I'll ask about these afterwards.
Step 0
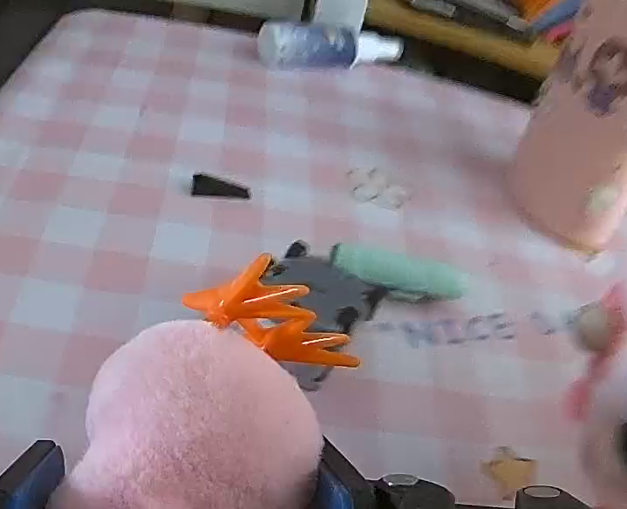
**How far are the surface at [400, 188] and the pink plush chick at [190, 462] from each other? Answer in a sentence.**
They're about 303 mm apart.

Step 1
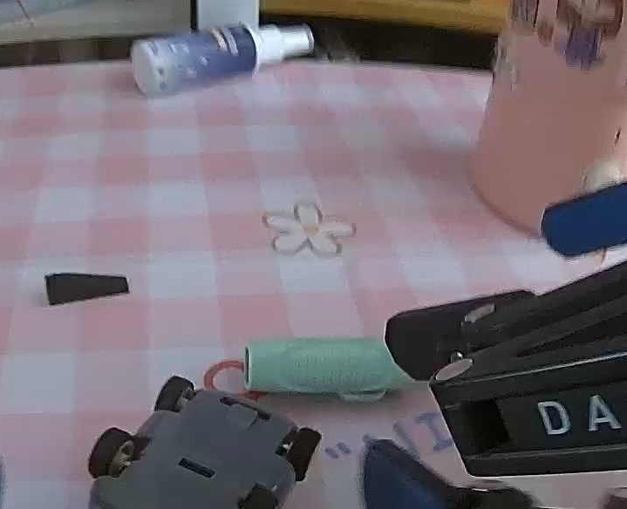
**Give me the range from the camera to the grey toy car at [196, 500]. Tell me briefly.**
134 mm.

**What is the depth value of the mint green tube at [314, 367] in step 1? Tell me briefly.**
Somewhere near 204 mm.

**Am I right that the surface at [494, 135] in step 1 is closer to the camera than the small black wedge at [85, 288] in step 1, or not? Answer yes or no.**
No

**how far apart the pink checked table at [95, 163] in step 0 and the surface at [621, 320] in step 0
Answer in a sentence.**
That's roughly 276 mm.

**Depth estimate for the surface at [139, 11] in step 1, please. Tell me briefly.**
Maybe 484 mm.

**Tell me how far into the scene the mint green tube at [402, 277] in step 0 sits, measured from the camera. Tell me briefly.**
308 mm or so.

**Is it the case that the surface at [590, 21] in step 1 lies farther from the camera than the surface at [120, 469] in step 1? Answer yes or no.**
Yes

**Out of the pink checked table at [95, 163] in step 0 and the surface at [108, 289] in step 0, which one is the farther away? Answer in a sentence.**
The pink checked table at [95, 163] in step 0 is the more distant one.

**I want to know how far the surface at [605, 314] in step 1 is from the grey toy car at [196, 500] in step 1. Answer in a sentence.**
I get 93 mm.

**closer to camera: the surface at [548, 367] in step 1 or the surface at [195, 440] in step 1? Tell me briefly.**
Closer: the surface at [548, 367] in step 1

